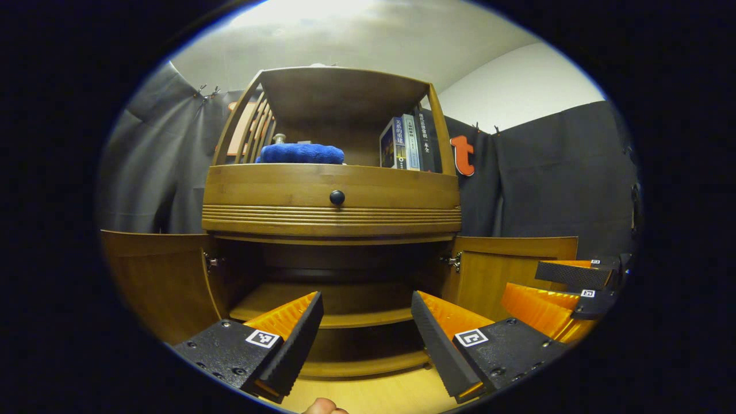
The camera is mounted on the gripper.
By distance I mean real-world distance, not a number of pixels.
The straight-line distance between the spot at <476, 194> and the spot at <414, 284> is 26.0 inches.
Of the spot at <375, 97> and the spot at <379, 155>, the one with the larger depth is the spot at <379, 155>.
For the spot at <483, 159> versus the spot at <307, 329>, closer to the camera is the spot at <307, 329>.
